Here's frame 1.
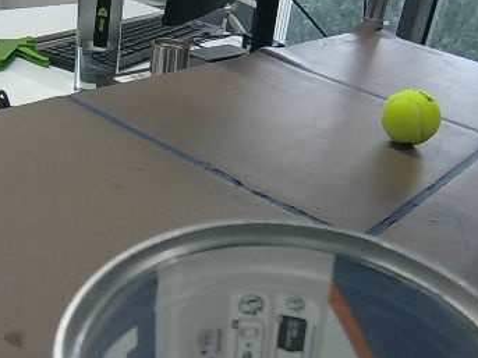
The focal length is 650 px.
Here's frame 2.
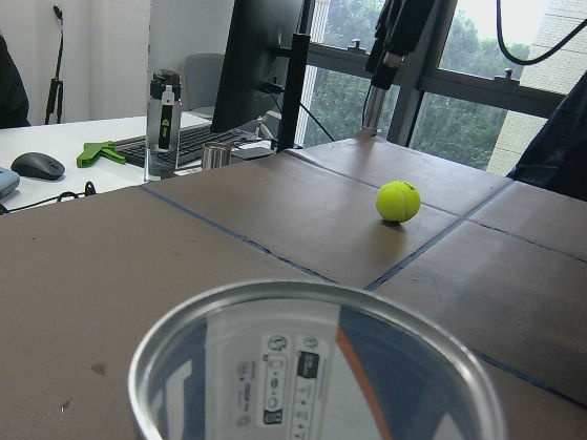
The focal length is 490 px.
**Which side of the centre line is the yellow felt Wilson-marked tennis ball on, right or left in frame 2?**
right

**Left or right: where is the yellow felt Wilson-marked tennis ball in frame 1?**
right

